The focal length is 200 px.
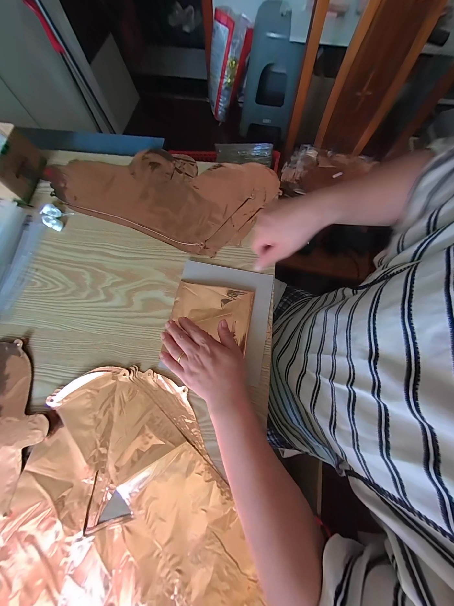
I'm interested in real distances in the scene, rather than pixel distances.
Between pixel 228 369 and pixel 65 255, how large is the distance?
38.5 cm

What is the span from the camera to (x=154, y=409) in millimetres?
306

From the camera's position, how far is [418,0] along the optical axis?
0.509 m

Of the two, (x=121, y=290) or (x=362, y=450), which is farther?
(x=121, y=290)

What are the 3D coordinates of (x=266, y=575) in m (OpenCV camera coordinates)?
(0.038, 0.261, 0.189)

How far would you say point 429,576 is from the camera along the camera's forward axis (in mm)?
135

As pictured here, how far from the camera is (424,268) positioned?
19.5cm

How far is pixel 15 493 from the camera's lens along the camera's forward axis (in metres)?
0.277

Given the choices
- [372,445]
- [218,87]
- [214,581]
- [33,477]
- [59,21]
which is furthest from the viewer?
[218,87]

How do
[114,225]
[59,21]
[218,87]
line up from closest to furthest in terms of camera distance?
[114,225] → [59,21] → [218,87]

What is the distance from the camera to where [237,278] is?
0.360 m

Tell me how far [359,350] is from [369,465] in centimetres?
10.8

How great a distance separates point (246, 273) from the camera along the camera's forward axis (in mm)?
364

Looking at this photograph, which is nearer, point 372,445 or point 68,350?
point 372,445

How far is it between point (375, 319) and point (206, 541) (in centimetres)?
35.1

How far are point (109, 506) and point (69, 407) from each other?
147mm

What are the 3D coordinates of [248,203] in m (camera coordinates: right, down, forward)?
(0.045, -0.207, 0.410)

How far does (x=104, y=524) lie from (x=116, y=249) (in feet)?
1.394

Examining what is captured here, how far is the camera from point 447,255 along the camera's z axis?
18.0cm

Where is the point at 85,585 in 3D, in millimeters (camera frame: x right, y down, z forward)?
(-178, 355, 248)

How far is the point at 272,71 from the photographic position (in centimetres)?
138.0

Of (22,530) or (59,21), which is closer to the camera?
(22,530)

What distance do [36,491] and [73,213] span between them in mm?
476
